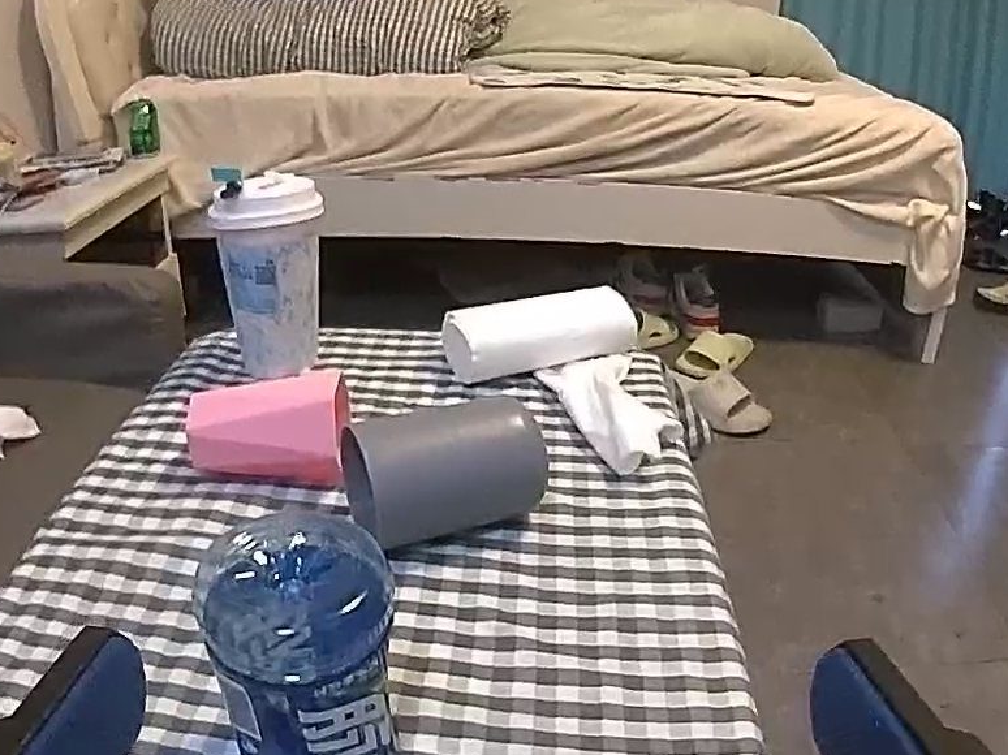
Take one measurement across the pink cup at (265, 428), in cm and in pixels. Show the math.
Real size ≈ 6.0 cm
Opposite edges: (265, 380), (265, 479)
Size in pixels = 479 − 380 = 99 px
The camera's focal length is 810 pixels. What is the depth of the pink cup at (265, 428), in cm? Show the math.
Depth = focal length × real size ÷ size in pixels = 810 × 6.0 ÷ 99 = 49.1 cm
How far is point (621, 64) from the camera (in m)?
1.902
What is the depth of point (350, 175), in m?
1.675
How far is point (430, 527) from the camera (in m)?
0.418
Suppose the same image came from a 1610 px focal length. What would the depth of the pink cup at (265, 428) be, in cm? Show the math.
Depth = focal length × real size ÷ size in pixels = 1610 × 6.0 ÷ 99 = 97.6 cm
